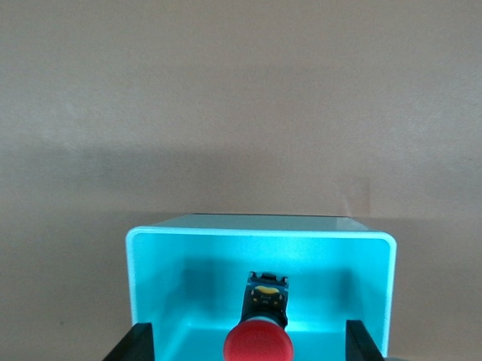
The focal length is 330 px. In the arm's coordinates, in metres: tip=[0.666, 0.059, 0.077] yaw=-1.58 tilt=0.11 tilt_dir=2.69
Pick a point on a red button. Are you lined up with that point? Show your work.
Red button: at (258, 348)
Going straight down, the gripper lands at: (255, 309)
Gap right in the picture ≈ 0.003 m
Gap up in the picture ≈ -0.016 m
Picture right, in the arm's axes = (cos(yaw), sin(yaw)) = (cos(-1.58), sin(-1.58)) = (-0.009, -1.000)
Picture up, in the arm's axes = (-sin(yaw), cos(yaw)) = (1.000, -0.009)
Move = gap right * picture right + gap up * picture up = 0.003 * (-0.009, -1.000) + (-0.016) * (1.000, -0.009) = (-0.016, -0.003) m
Goal = tip + move = (0.666, 0.059) + (-0.016, -0.003) = (0.650, 0.056) m
Length of the move = sqrt((-0.016)^2 + (-0.003)^2) = 0.016 m
Lined up (within 0.02 m)? 0.016 < 0.02, so yes
